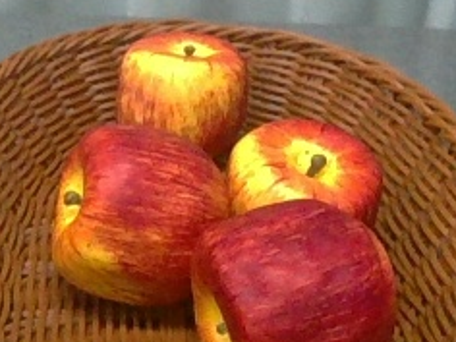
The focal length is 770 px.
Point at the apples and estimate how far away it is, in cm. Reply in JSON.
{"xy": [296, 300], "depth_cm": 23.5}
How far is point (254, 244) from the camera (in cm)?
24.7
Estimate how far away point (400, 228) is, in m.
0.347
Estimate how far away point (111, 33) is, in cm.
44.1
